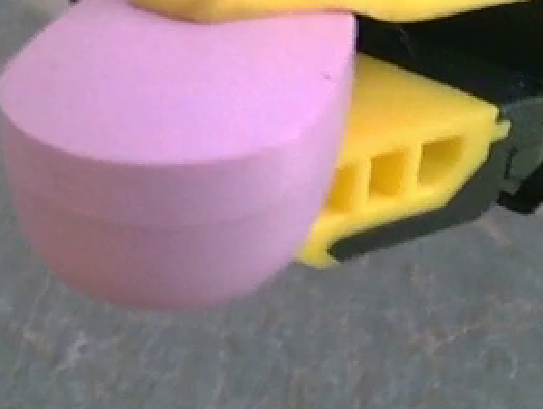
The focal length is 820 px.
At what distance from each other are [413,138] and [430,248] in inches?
21.25

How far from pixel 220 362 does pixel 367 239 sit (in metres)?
0.391

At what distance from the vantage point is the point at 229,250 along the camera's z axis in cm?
9.2

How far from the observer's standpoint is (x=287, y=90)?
9.3 cm

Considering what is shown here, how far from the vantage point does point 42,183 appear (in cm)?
8.7

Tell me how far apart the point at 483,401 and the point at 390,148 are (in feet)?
1.488

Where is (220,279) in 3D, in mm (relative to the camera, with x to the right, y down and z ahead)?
(-6, 8, 95)

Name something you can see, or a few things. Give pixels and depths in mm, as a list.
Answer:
- charging case (154,171): 82 mm

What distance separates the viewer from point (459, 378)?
0.562m

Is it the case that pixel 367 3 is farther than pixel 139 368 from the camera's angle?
No

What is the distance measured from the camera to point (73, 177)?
84 millimetres

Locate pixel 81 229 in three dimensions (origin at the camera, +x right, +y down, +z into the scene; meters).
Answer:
(-0.021, 0.003, 0.089)

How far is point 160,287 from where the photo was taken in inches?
3.72

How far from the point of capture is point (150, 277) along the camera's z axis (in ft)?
0.305

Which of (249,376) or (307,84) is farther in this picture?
(249,376)

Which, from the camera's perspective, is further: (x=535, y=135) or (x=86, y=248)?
(x=535, y=135)

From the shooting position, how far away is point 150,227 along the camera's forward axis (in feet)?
0.286

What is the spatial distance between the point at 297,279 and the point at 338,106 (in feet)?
1.652
